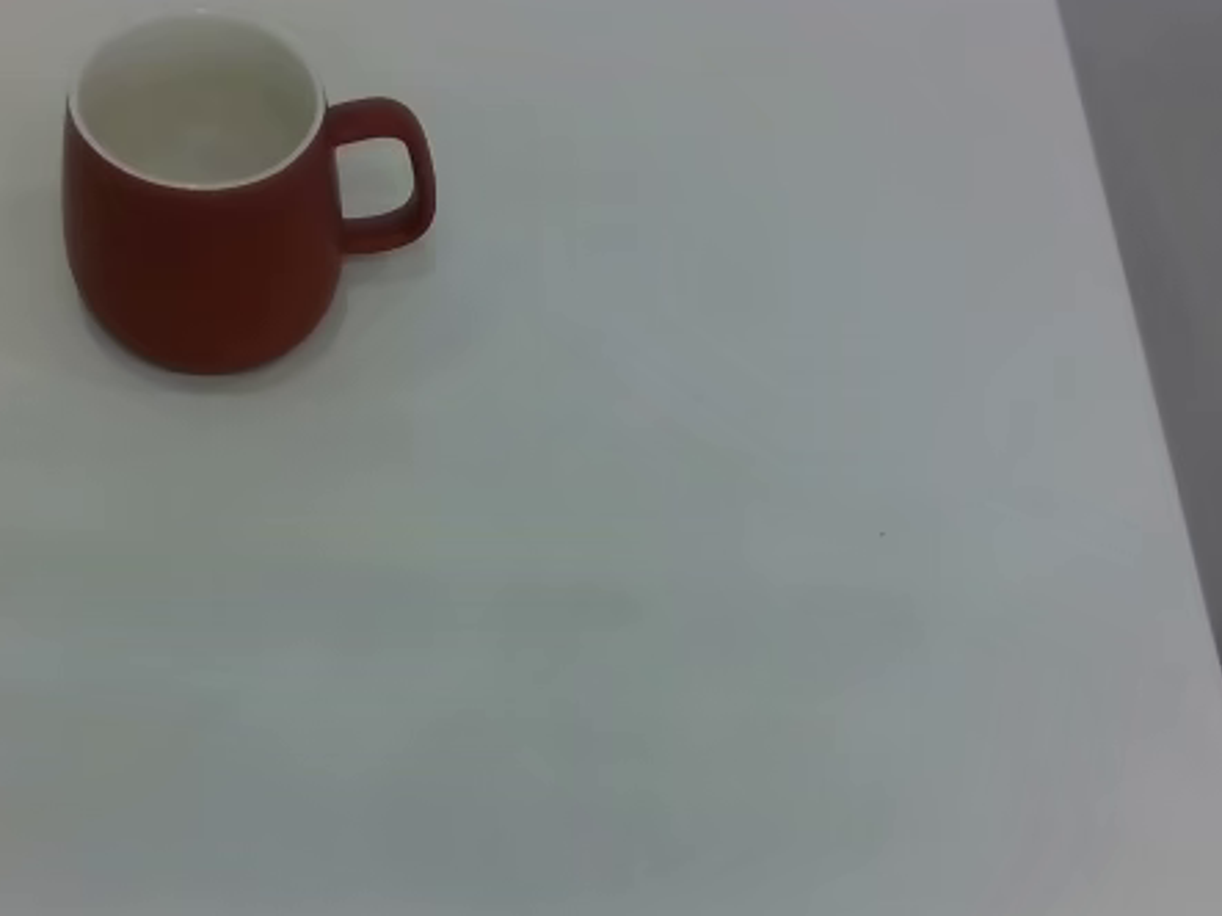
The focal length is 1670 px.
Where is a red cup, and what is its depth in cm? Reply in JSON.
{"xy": [205, 202], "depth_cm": 52.3}
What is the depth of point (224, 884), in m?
0.50
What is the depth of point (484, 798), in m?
0.52
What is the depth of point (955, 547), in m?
0.58
